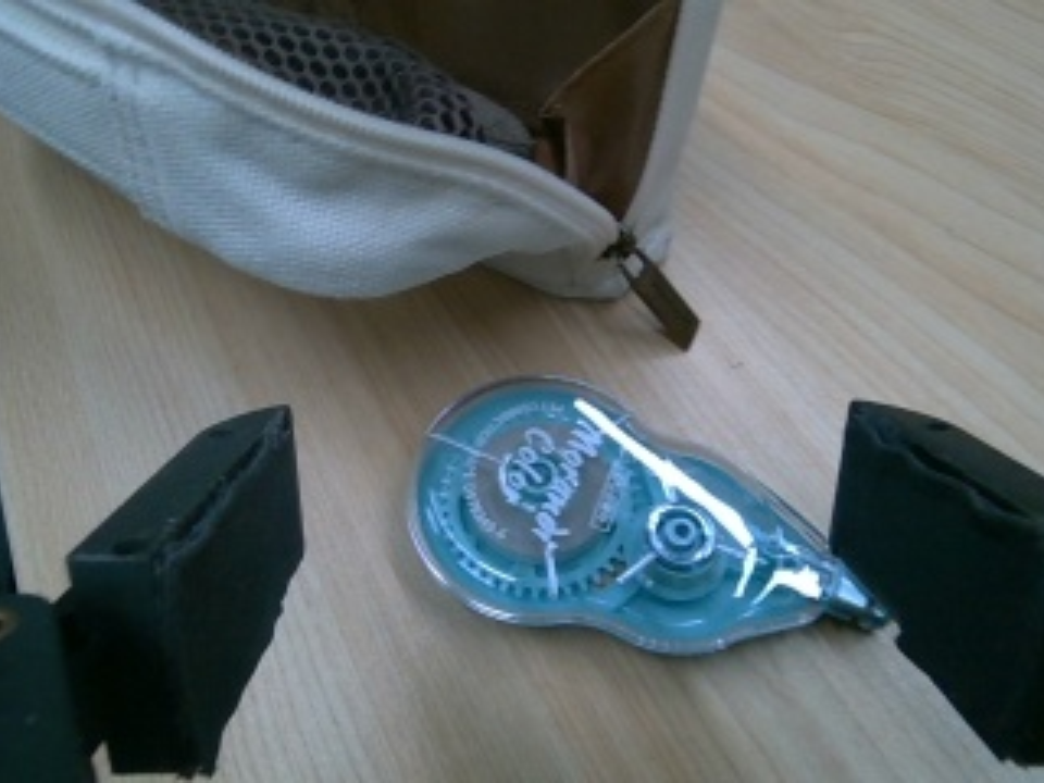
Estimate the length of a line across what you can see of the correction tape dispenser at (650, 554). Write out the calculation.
Actual size ~ 3.8 cm
Edges: (633, 640), (672, 444)
Size in the image = sqrt((672 - 633)**2 + (640 - 444)**2) = 200 px
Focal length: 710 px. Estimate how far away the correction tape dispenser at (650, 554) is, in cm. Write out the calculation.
Depth = focal length * actual size / size in the image = 710 * 3.8 / 200 = 13.5 cm
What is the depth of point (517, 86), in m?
0.184
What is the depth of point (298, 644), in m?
0.136
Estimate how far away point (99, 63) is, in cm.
9.9
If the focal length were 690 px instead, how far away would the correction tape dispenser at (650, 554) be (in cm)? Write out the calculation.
Depth = focal length * actual size / size in the image = 690 * 3.8 / 200 = 13.1 cm
